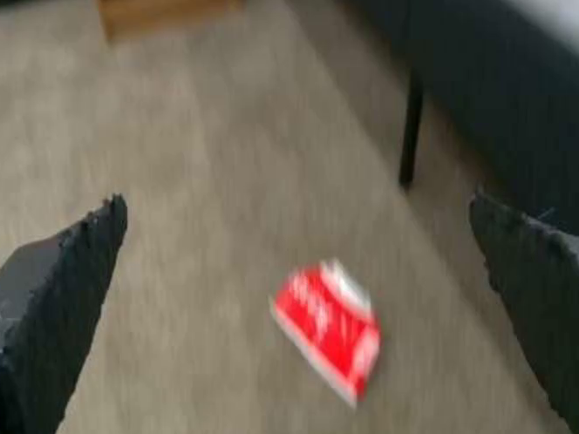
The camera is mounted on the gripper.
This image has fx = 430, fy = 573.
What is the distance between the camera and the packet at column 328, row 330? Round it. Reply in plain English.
The estimated depth of the packet at column 328, row 330 from the camera is 61 cm.
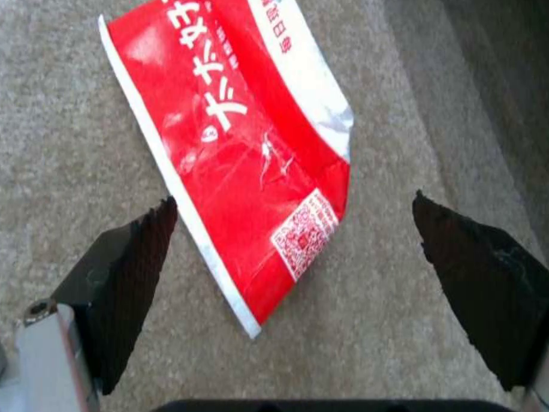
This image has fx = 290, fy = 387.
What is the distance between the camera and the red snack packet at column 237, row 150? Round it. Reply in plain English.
The estimated depth of the red snack packet at column 237, row 150 from the camera is 17 cm.
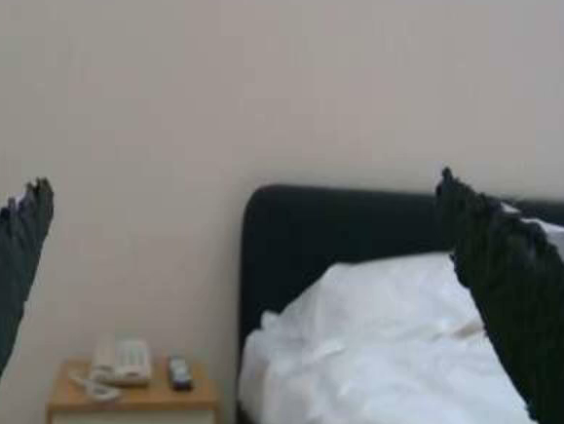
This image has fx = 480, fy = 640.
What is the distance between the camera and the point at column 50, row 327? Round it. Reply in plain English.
The estimated depth of the point at column 50, row 327 from the camera is 132 cm.
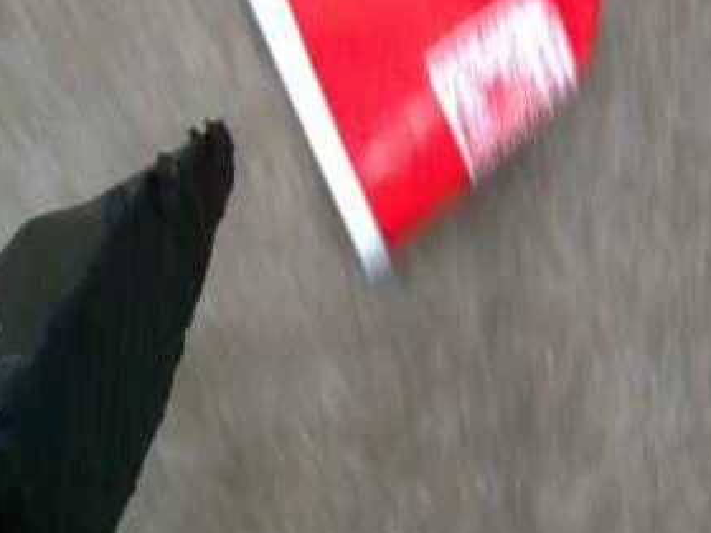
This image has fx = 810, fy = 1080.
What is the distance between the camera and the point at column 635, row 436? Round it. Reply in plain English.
The estimated depth of the point at column 635, row 436 from the camera is 24 cm.
